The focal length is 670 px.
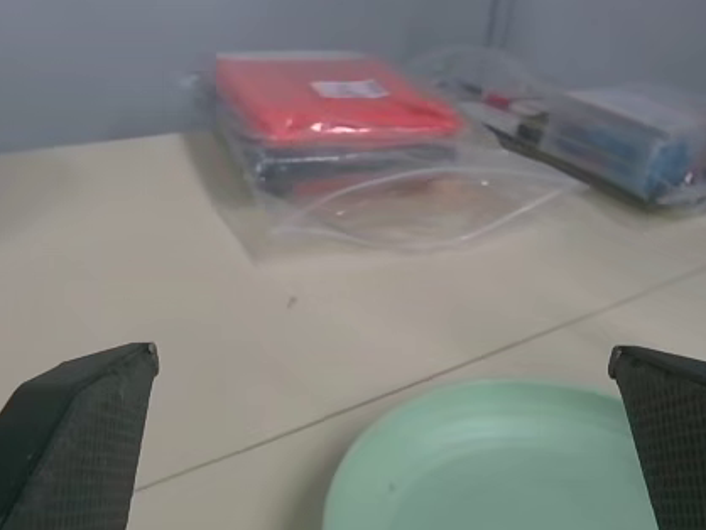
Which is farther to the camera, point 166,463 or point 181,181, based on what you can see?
point 181,181

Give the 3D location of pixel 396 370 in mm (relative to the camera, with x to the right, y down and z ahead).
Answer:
(23, 58, 360)

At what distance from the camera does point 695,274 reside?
0.50 metres

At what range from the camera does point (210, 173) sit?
55.4cm

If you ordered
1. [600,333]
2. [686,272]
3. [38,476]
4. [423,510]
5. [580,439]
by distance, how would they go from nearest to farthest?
[38,476] < [423,510] < [580,439] < [600,333] < [686,272]

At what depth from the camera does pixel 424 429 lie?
0.30 meters

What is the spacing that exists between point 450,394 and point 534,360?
0.09 meters

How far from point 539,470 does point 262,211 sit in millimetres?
263

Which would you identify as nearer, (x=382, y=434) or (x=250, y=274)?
(x=382, y=434)

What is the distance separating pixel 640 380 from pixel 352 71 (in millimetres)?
579

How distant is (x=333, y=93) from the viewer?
56.1 cm

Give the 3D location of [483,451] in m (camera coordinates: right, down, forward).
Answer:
(0.060, 0.086, 0.305)

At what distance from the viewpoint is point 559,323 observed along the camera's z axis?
41.9 cm

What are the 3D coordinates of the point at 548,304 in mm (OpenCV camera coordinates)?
(125, 26, 435)

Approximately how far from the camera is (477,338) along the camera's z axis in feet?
1.30

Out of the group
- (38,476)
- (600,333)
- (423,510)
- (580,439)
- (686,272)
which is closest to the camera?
(38,476)

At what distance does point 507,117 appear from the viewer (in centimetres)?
70.6

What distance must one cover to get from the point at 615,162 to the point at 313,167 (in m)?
0.27

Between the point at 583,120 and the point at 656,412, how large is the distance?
0.56 metres

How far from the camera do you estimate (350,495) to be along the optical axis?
26.3 cm

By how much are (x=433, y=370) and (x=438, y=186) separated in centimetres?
20.8

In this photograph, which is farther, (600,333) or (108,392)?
(600,333)

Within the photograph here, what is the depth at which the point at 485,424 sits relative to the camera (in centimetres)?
31.4
